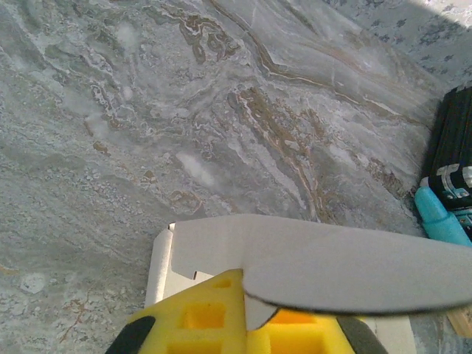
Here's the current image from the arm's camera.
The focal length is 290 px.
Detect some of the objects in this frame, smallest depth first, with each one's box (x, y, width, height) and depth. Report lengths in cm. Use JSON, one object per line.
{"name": "turquoise marker", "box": [414, 187, 58, 59], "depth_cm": 30.2}
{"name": "black case", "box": [421, 83, 51, 154], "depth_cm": 31.5}

